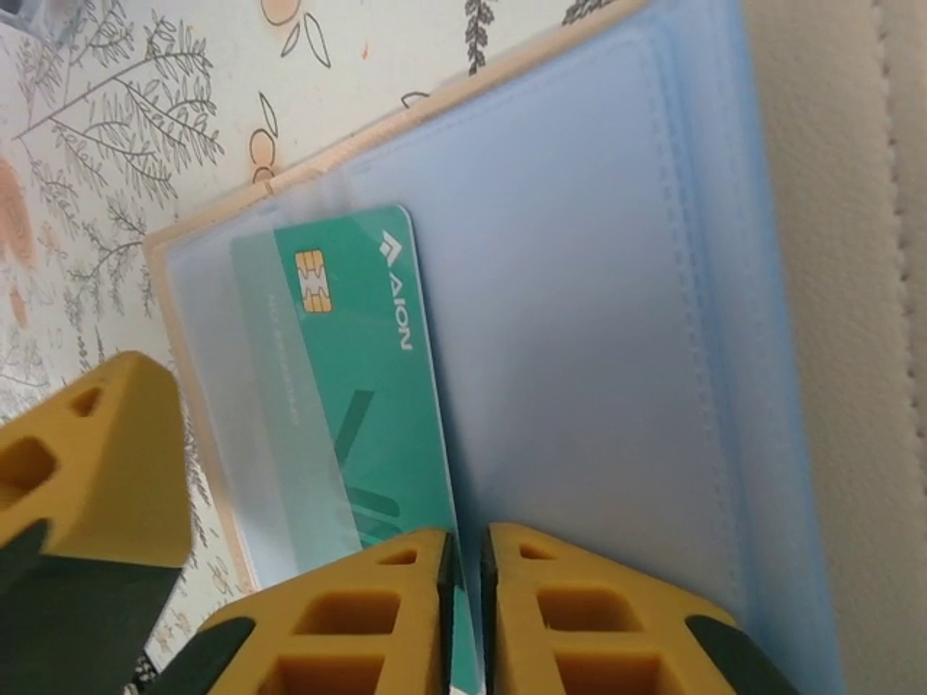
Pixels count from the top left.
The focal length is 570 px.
Does aligning the hand with the green card at pixel (355, 362) involve moving right?
Nope
Tool tip moves 0.45 inches along its heading. Still short of the green card at pixel (355, 362) afterwards?
Yep
You're looking through the wrist camera. How would you move to aim straight at the card holder at pixel (580, 290)? Reply in plain English.
In its own frame, the gripper should go toward the card holder at pixel (580, 290) by 0.6 inches to the right and 1.8 inches up.
